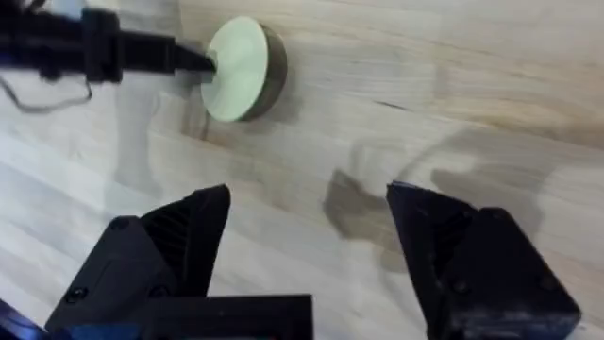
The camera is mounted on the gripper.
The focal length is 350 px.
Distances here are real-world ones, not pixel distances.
direct distance point (15, 267)–point (32, 243): 6.4 cm
point (392, 253) depth: 33.7 cm
point (62, 62) depth (from camera): 32.8 cm
more distant: point (522, 122) or point (15, 267): point (15, 267)
point (554, 245) camera depth: 28.7 cm
